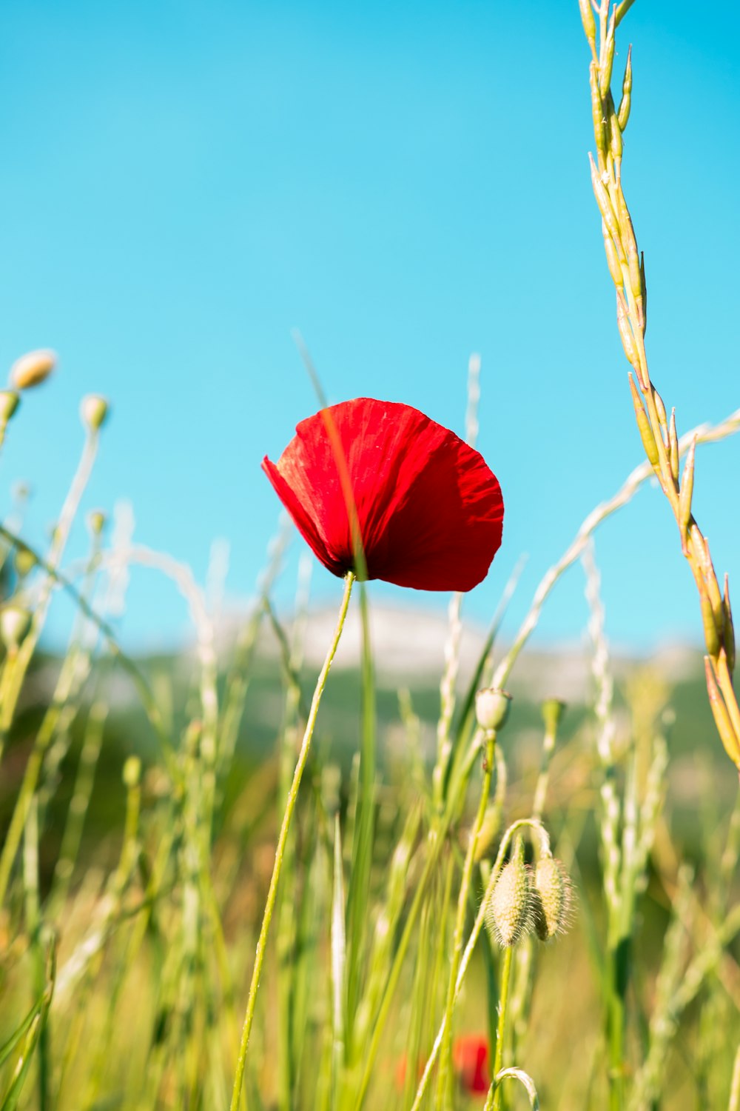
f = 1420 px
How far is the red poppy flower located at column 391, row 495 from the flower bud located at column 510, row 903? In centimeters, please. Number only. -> 10
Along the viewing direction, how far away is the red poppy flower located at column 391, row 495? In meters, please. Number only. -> 0.35
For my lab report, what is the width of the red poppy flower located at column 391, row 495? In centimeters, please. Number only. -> 6
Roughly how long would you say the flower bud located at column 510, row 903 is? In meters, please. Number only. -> 0.02
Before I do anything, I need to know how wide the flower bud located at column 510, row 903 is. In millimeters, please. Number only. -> 9
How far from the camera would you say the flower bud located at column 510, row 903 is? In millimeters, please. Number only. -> 323
